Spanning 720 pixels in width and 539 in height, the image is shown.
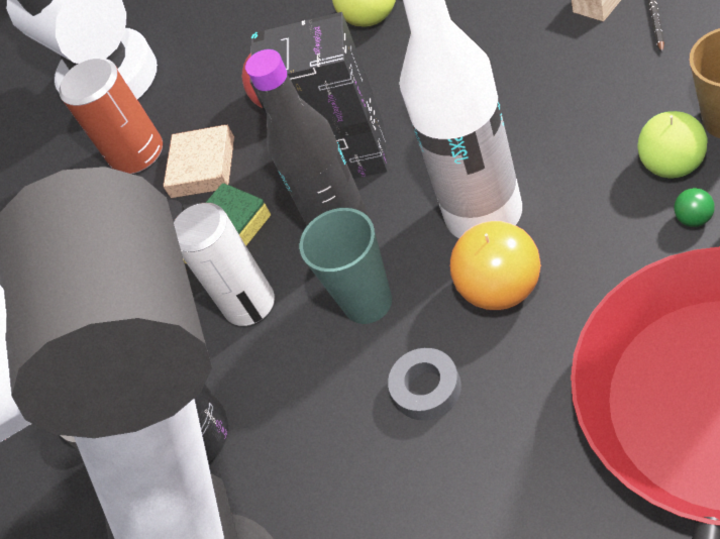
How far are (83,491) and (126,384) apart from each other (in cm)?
47.9

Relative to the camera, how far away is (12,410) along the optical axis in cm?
51.0

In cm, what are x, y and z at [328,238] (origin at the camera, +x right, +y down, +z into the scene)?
(-2.8, -2.8, 91.6)

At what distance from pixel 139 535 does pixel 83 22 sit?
2.198 ft

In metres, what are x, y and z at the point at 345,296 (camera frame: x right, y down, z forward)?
(-0.012, 0.024, 0.899)

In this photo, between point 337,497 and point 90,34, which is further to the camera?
point 90,34

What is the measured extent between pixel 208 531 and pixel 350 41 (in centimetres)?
49.7

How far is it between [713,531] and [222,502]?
35.6cm

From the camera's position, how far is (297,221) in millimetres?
1040

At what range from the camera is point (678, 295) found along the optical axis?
85.9 cm

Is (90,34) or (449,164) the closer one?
(449,164)

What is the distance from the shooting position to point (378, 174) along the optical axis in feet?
3.435

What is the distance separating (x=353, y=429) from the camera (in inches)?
34.94

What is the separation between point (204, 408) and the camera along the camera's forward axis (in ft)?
2.862

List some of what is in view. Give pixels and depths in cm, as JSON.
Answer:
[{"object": "box", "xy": [199, 160], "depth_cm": 109.8}, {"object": "ball", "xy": [694, 207], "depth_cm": 88.5}, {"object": "cup", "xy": [341, 247], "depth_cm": 93.0}, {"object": "can", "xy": [111, 115], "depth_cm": 107.1}]

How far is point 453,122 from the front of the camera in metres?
0.829

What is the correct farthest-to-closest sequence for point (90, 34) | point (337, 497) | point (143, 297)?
1. point (90, 34)
2. point (337, 497)
3. point (143, 297)

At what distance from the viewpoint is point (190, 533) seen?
2.171ft
